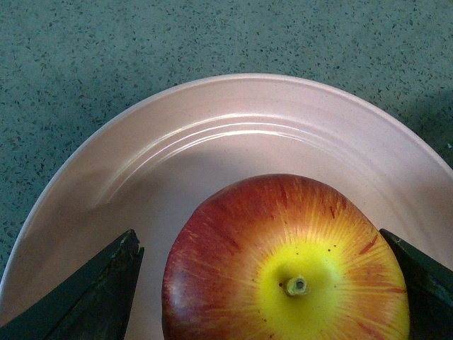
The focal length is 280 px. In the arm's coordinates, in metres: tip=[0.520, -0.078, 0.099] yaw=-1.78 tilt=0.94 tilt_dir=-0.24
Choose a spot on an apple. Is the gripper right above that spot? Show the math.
Apple: pixel (283, 262)
Where the gripper would land: (250, 233)
Offset right in the image ≈ 0.004 m
Offset up in the image ≈ -0.013 m
Image right, in the arm's axes = (cos(yaw), sin(yaw)) = (cos(-1.78), sin(-1.78)) = (-0.208, -0.978)
Image up, in the arm's axes = (-sin(yaw), cos(yaw)) = (0.978, -0.208)
Move = offset right * image right + offset up * image up = 0.004 * (-0.208, -0.978) + (-0.013) * (0.978, -0.208) = (-0.014, -0.001) m
Target = tip + move = (0.520, -0.078) + (-0.014, -0.001) = (0.506, -0.079) m
Length of the move = sqrt((-0.014)^2 + (-0.001)^2) = 0.014 m
Lined up (within 0.02 m)? 0.014 < 0.02, so yes
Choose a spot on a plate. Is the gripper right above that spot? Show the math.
Plate: pixel (211, 134)
Where the gripper would land: (250, 233)
Offset right in the image ≈ -0.016 m
Offset up in the image ≈ 0.057 m
Image right, in the arm's axes = (cos(yaw), sin(yaw)) = (cos(-1.78), sin(-1.78)) = (-0.208, -0.978)
Image up, in the arm's axes = (-sin(yaw), cos(yaw)) = (0.978, -0.208)
Move = offset right * image right + offset up * image up = -0.016 * (-0.208, -0.978) + 0.057 * (0.978, -0.208) = (0.059, 0.004) m
Target = tip + move = (0.520, -0.078) + (0.059, 0.004) = (0.579, -0.074) m
Length of the move = sqrt(0.059^2 + 0.004^2) = 0.059 m
Lined up (within 0.02 m)? 0.059 >= 0.02, so no
